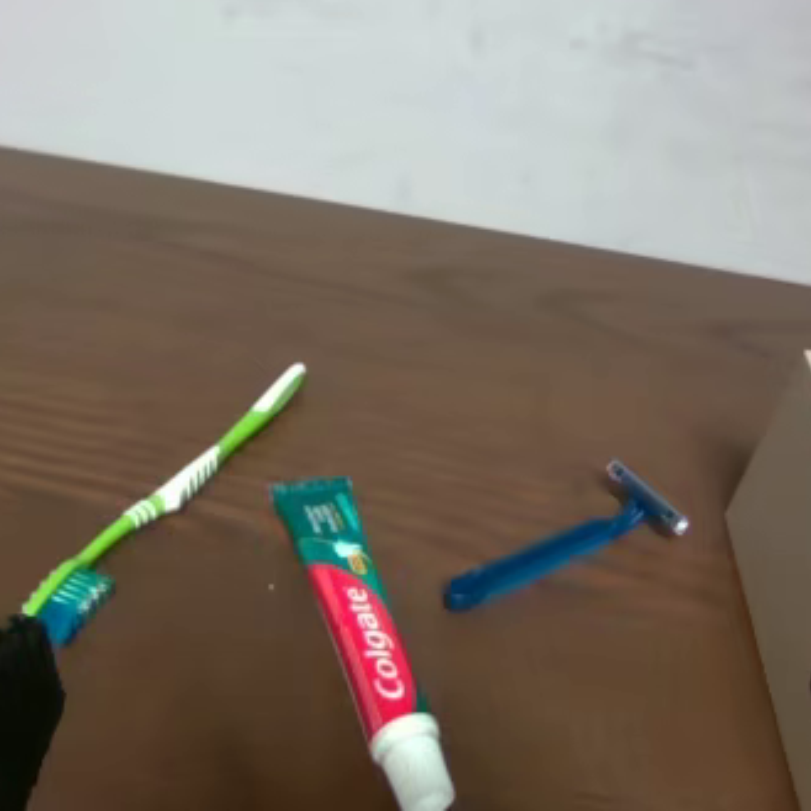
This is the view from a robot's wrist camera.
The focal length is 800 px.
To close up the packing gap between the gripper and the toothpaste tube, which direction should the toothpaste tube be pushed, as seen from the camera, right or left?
Right
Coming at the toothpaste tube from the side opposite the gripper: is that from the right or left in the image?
Left
